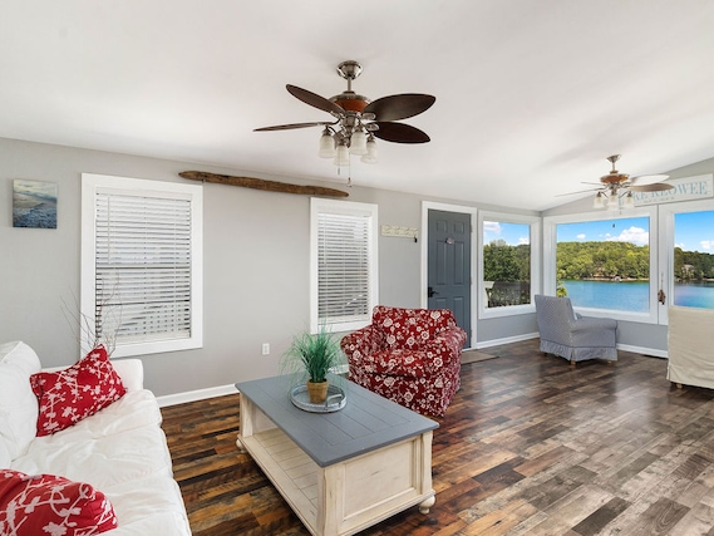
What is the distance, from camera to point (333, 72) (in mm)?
2378

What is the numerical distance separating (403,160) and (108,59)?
263cm

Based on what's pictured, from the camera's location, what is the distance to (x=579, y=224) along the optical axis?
6294 mm

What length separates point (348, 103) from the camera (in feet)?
6.72

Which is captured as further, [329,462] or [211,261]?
[211,261]

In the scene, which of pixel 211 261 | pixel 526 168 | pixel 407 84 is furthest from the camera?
pixel 526 168

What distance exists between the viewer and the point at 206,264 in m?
3.72

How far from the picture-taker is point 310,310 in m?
4.32

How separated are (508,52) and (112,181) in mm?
3275

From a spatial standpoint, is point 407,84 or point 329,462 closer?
point 329,462

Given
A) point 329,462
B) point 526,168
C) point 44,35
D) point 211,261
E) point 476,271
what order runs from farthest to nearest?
point 476,271 → point 526,168 → point 211,261 → point 44,35 → point 329,462

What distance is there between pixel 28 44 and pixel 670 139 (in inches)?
221

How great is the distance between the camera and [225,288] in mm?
3811

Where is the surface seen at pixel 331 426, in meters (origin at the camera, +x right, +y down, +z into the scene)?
(-0.13, 0.85, 2.02)

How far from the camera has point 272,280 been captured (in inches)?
161

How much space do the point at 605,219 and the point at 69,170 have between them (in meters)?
6.93

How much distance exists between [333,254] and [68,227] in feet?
8.23

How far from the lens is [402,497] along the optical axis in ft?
6.34

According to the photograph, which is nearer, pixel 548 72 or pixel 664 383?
pixel 548 72

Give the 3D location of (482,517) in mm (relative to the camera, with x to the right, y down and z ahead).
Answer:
(657, 1304, 1947)

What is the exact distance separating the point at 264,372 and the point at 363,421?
2.23 metres

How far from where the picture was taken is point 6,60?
2119 mm

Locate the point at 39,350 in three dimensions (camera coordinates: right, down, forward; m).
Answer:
(-2.57, 0.67, 3.11)
